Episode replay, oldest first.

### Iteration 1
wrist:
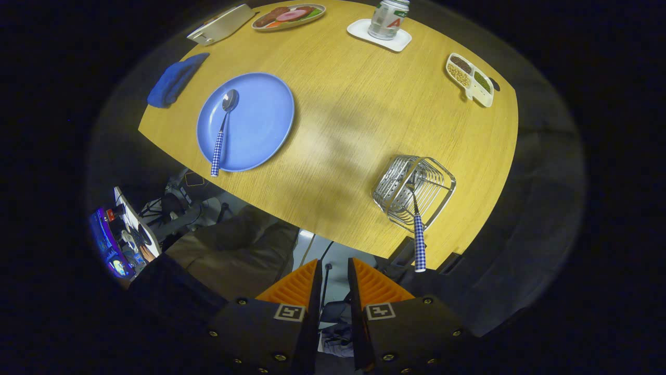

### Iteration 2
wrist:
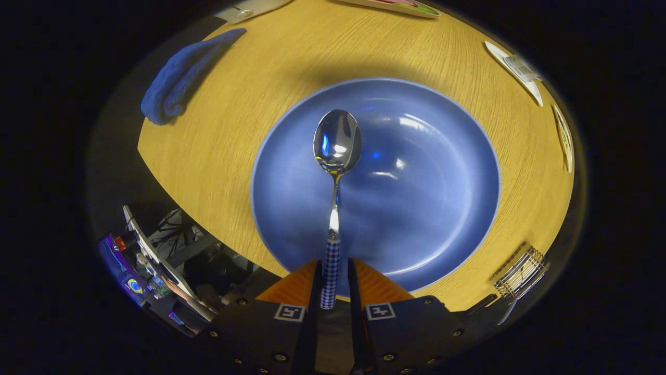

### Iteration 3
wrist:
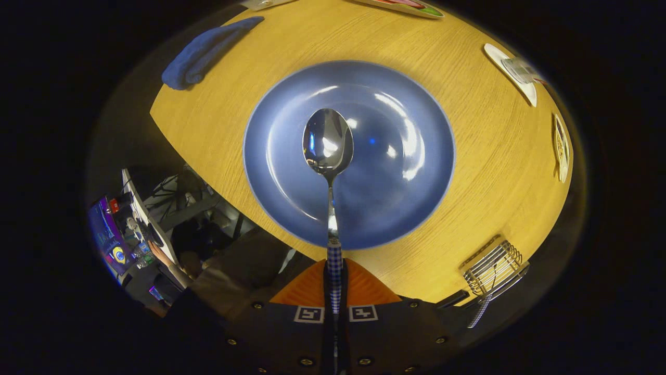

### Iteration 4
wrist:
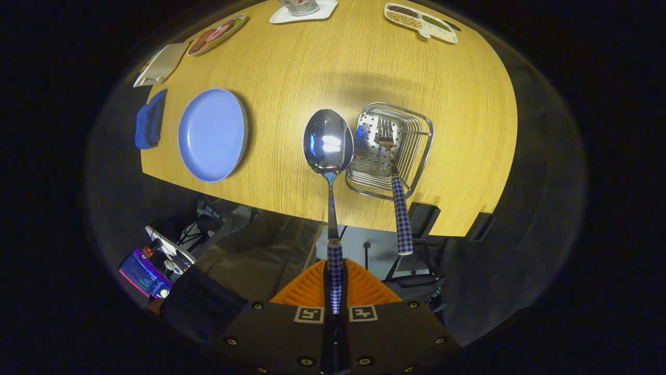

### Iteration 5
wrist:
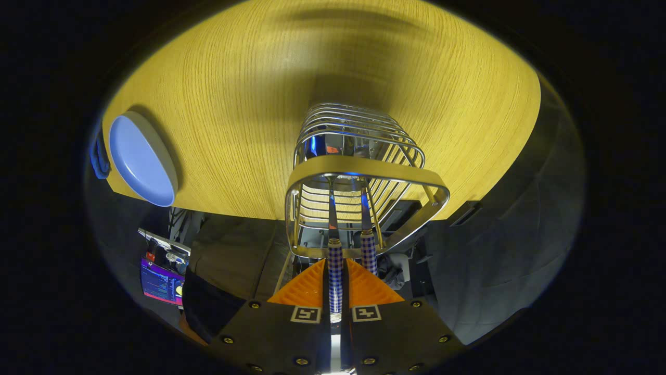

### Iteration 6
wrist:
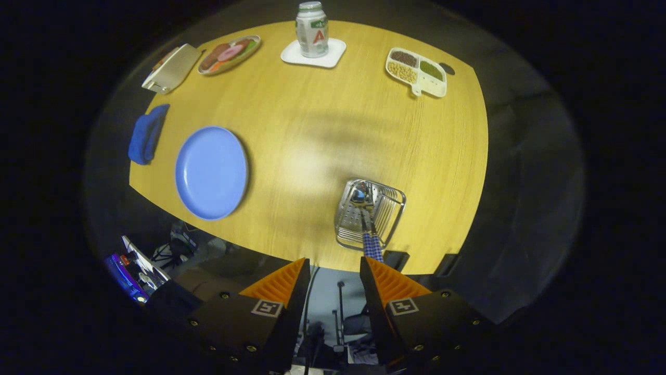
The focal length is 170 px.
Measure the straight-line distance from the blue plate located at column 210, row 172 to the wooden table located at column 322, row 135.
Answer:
251 mm.
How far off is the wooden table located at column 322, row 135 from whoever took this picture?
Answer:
295 mm.
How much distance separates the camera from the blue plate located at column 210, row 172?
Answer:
288 mm.
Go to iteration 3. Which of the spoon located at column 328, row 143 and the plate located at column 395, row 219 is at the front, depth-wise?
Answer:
The spoon.
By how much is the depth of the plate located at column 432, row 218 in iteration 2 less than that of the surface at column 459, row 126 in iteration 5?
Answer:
32 mm.
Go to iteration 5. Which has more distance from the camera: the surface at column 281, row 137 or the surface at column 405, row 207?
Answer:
The surface at column 405, row 207.
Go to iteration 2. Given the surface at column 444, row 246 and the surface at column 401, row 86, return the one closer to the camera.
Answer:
The surface at column 401, row 86.
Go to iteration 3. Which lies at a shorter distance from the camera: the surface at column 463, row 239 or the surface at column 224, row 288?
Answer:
The surface at column 463, row 239.
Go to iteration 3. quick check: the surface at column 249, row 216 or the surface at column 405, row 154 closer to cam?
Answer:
The surface at column 405, row 154.
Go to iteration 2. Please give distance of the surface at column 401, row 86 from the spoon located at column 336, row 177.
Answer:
95 mm.
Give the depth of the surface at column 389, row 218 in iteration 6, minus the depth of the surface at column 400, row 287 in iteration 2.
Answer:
228 mm.
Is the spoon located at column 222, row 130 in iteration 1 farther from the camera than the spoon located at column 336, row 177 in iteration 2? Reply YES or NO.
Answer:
YES.
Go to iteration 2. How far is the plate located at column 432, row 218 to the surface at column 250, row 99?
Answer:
216 mm.
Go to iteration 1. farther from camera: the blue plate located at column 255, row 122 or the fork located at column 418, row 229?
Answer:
The blue plate.
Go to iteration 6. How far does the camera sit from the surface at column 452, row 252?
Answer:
347 mm.
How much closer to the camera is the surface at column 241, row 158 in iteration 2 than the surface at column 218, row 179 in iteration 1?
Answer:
140 mm.
